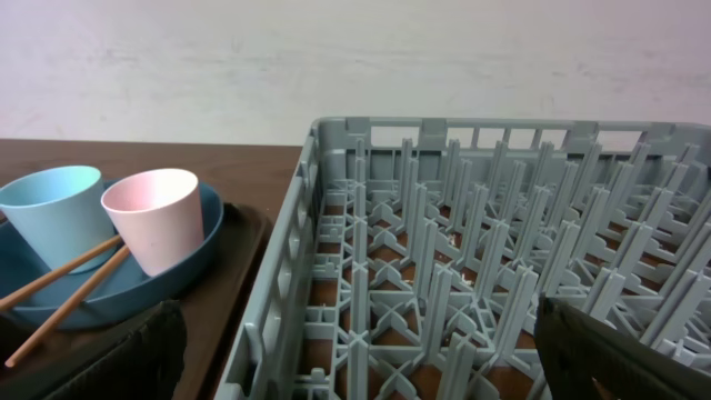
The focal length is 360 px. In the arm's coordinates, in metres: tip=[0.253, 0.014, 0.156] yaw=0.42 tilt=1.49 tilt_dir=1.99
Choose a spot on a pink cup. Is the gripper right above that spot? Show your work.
Pink cup: at (157, 240)
Going straight down, the gripper lands: below the picture
Error right in the picture ~ -0.164 m
Error up in the picture ~ 0.176 m
Picture right, in the arm's axes = (cos(yaw), sin(yaw)) = (cos(0.42), sin(0.42)) = (0.913, 0.408)
Picture up, in the arm's axes = (-sin(yaw), cos(yaw)) = (-0.408, 0.913)
Move = error right * picture right + error up * picture up = -0.164 * (0.913, 0.408) + 0.176 * (-0.408, 0.913) = (-0.222, 0.094) m
Target = tip + move = (0.253, 0.014) + (-0.222, 0.094) = (0.031, 0.108) m
Distance to move = sqrt((-0.222)**2 + 0.094**2) = 0.241 m
Lined up (within 0.02 m)? 0.241 >= 0.02, so no
